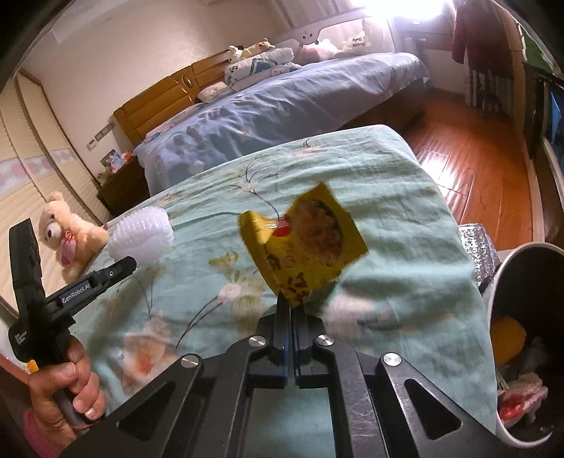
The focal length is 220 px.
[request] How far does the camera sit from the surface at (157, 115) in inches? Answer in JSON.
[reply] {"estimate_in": 68.4}
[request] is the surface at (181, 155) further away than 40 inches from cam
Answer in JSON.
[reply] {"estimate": false}
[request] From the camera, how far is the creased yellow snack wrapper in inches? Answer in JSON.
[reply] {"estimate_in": 4.1}
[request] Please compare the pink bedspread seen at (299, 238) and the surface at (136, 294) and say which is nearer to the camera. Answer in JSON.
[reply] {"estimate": null}
